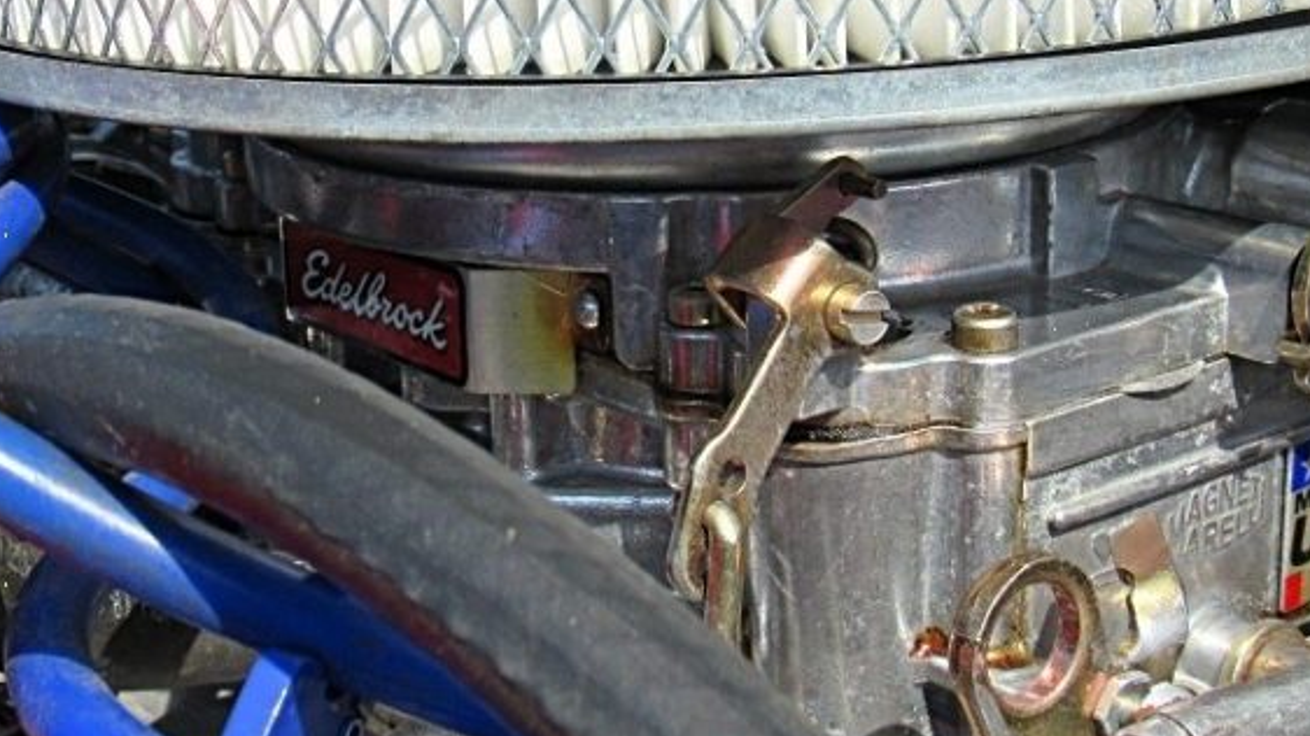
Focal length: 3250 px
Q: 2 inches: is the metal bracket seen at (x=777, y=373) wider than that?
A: No.
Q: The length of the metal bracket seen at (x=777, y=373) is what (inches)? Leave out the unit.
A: 2.8
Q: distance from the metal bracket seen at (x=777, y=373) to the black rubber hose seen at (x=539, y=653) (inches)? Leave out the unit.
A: 3.5
